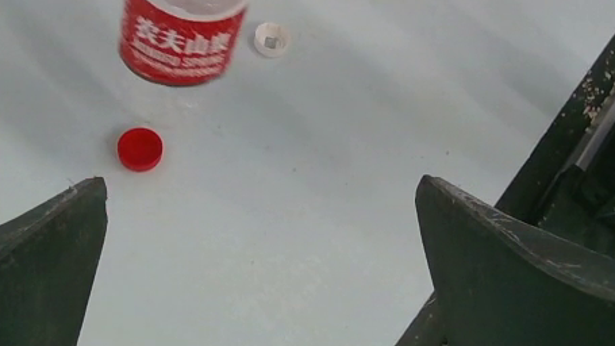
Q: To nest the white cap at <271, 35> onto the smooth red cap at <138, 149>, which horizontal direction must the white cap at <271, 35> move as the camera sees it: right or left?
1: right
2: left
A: 2
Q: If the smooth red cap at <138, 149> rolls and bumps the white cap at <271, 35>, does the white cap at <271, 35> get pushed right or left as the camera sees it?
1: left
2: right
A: 2
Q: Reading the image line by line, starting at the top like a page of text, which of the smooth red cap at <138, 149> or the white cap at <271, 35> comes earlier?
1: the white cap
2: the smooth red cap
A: 1
